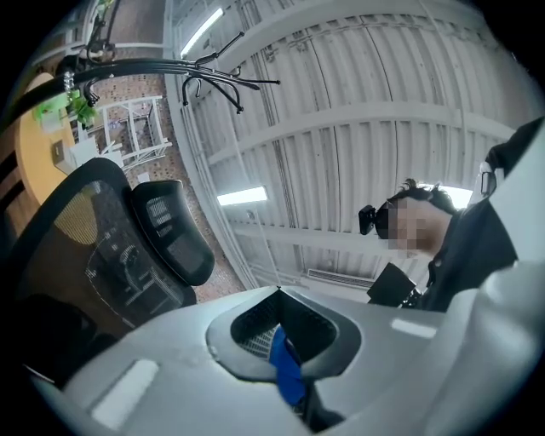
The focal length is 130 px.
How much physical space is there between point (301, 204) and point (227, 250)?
2353 millimetres

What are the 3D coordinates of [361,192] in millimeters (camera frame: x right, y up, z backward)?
(1137, 373, -1507)

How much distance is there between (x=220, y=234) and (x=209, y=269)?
294.6 cm

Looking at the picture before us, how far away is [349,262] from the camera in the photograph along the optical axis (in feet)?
7.042

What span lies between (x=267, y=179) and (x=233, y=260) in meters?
2.485

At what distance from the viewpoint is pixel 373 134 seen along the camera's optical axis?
1.107m

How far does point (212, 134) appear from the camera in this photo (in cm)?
223.5

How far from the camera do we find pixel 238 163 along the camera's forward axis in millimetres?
2174

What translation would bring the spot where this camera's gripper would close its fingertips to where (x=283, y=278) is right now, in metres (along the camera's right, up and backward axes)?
(0.176, -1.381, -2.950)

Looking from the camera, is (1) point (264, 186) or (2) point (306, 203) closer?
(1) point (264, 186)

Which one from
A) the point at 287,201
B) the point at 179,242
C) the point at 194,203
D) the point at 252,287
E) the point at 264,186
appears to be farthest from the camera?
the point at 252,287

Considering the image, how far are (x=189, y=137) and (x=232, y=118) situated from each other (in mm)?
1075

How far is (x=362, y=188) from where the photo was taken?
1.476 meters

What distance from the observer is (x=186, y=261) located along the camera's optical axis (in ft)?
1.108

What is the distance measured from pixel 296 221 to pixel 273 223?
52.5 centimetres

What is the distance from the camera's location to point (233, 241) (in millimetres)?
3102

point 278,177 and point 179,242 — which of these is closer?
point 179,242

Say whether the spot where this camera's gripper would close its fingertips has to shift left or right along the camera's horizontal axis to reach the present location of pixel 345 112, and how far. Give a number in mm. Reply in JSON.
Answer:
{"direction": "right", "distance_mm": 707}

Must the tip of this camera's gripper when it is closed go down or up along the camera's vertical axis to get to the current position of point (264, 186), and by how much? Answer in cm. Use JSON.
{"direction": "up", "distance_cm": 50.1}

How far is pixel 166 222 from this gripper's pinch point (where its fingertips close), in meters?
0.340

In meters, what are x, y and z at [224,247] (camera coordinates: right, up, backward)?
(-1.361, -0.704, -3.236)

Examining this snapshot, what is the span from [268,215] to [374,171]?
6.369 feet

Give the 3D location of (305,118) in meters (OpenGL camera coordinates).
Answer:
(0.335, 1.164, -1.219)

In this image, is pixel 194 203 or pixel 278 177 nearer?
pixel 278 177

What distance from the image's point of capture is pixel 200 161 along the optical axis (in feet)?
7.536

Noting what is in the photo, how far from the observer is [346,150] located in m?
1.369

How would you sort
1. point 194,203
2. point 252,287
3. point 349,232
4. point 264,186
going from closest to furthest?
point 264,186, point 349,232, point 194,203, point 252,287
